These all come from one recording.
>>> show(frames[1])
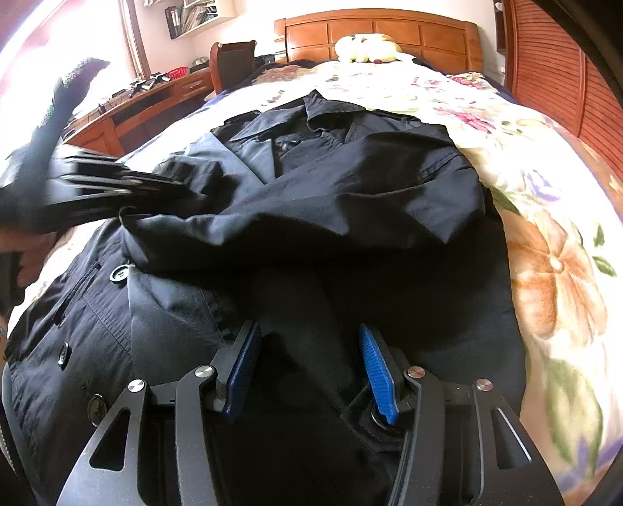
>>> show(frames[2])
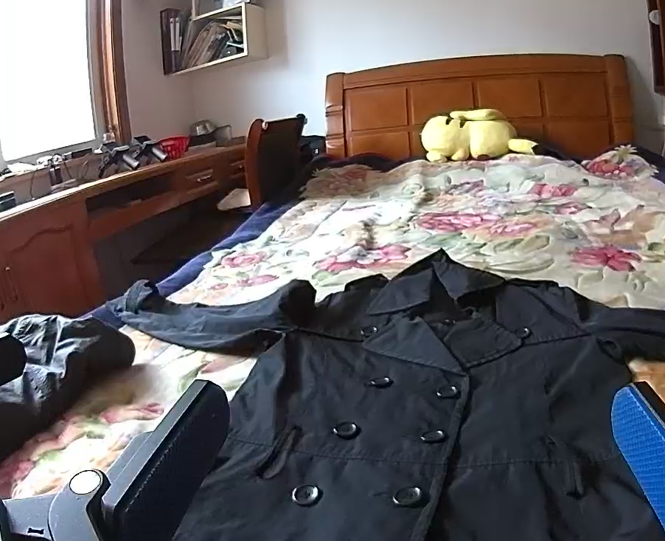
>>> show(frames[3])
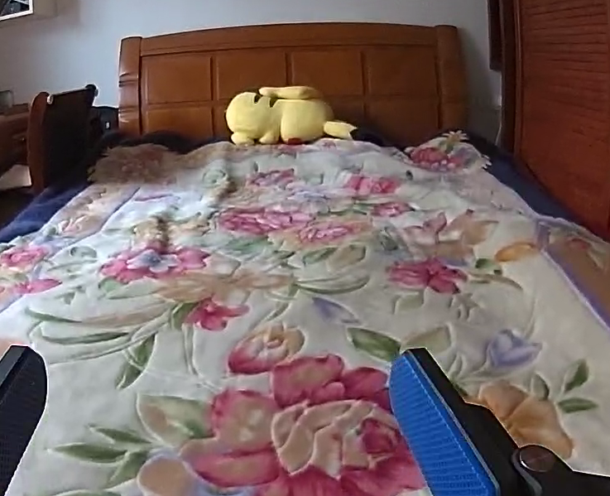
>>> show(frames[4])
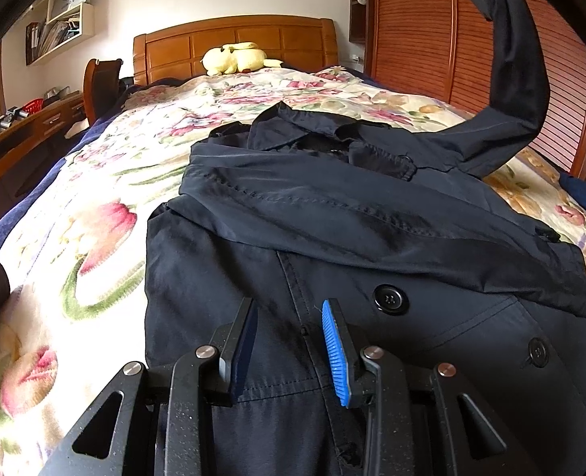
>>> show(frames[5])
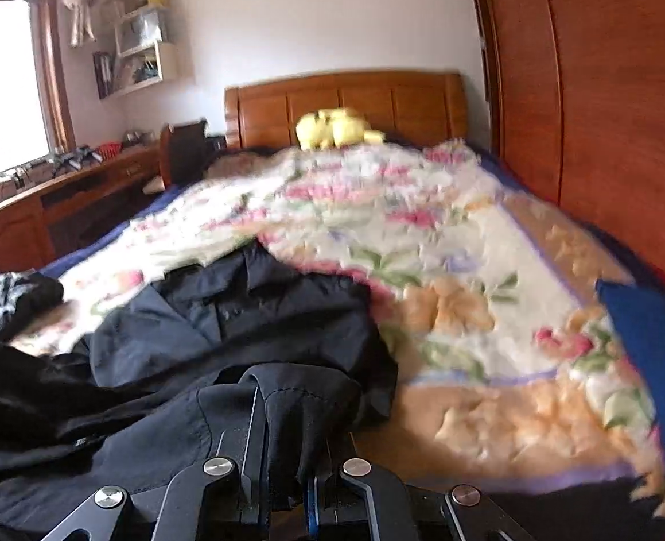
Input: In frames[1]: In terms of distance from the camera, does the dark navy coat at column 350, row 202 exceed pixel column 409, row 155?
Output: Nope
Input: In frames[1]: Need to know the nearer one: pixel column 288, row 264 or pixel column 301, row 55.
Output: Pixel column 288, row 264
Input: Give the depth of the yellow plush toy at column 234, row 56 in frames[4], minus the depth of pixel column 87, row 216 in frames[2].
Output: -32.7 cm
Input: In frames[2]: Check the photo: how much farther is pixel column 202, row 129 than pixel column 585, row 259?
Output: Approx. 176.3 cm
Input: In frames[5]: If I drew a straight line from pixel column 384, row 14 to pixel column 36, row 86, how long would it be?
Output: Approx. 211.9 cm
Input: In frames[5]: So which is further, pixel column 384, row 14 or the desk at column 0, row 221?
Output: Pixel column 384, row 14
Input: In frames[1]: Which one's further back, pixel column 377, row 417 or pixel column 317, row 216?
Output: Pixel column 317, row 216
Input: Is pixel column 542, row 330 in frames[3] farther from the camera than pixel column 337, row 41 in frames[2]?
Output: Nope
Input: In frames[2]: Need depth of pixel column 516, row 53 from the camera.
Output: Approx. 181.9 cm
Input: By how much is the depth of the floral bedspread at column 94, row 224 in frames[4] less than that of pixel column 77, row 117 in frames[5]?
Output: 150.1 cm
